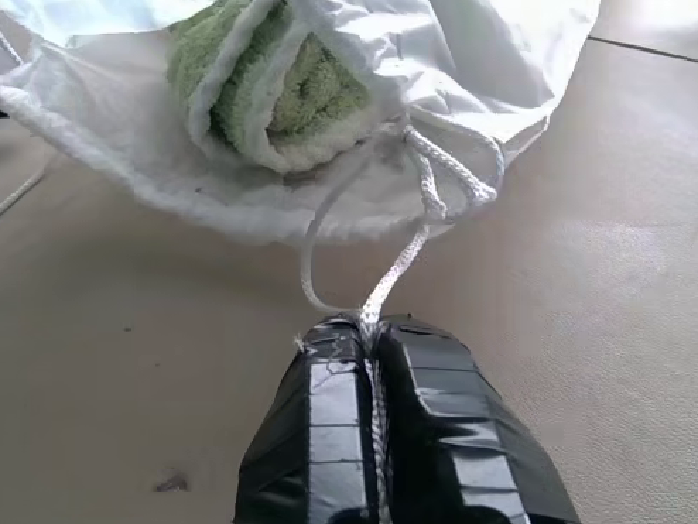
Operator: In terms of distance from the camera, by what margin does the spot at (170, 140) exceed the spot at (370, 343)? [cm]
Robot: Roughly 9.3 cm
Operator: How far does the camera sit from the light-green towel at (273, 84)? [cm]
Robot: Roughly 14.9 cm
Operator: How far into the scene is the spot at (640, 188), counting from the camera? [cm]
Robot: Roughly 16.8 cm
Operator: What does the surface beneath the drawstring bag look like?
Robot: It is a flat, beige-brown surface with a dark line near the top right.
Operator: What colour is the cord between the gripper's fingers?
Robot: The cord is white.
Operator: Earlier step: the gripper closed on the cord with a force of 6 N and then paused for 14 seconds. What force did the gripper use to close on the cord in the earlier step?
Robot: 6 N
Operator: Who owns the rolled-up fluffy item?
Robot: I can't tell from the photo who owns it.
